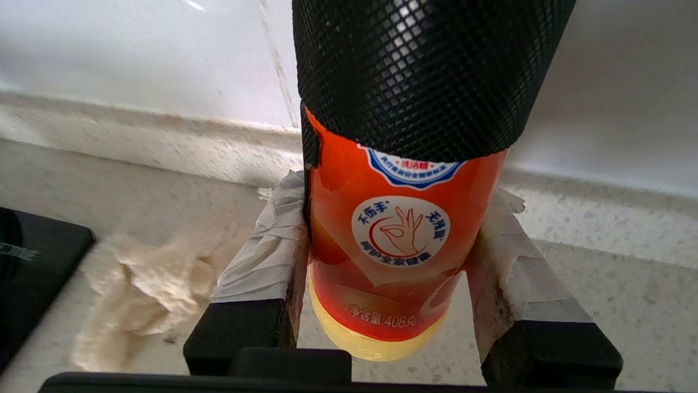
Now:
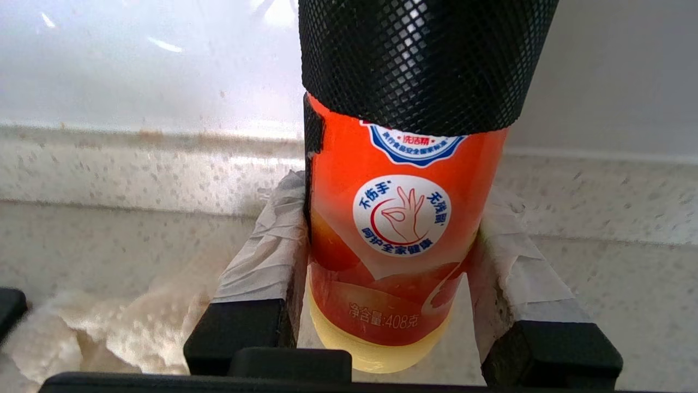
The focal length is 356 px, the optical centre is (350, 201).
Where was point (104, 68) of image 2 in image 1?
[133, 67]
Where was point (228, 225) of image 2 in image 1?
[235, 192]
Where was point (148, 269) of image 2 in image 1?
[173, 222]
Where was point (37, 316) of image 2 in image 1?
[100, 249]
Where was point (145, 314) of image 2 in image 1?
[156, 266]
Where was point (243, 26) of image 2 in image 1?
[229, 45]
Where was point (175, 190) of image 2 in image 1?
[193, 161]
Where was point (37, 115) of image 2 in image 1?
[93, 95]
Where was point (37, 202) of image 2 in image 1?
[101, 157]
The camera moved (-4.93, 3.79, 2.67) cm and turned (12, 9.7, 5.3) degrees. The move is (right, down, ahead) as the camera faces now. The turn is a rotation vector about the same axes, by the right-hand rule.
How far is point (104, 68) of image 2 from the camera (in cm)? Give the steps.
Same point in image 1: (133, 67)
Lens distortion: small
Without the rotation = (133, 67) rotated by (-12, -9.7, -5.3) degrees = (45, 160)
Shift in y = 160 - 68 = 92 px
Pixels from centre = 160 - 201 = -41 px
Depth = (focal length * move down - pixels from centre * move ahead) / shift = (356 * 3.79 - (-41) * 2.67) / 92 = (1349.24 - (-109.47)) / 92 = 1458.71 / 92 = 15.9 cm
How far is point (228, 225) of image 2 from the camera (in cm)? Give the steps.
Same point in image 1: (235, 192)
Lens distortion: small
Without the rotation = (235, 192) rotated by (-12, -9.7, -5.3) degrees = (164, 284)
Shift in x = 164 - 228 = -64 px
Pixels from centre = 164 - 350 = -186 px
Depth = (focal length * move right - pixels from centre * move ahead) / shift = (356 * (-4.93) - (-186) * 2.67) / (-64) = (-1755.08 - (-496.62)) / (-64) = -1258.46 / (-64) = 19.7 cm
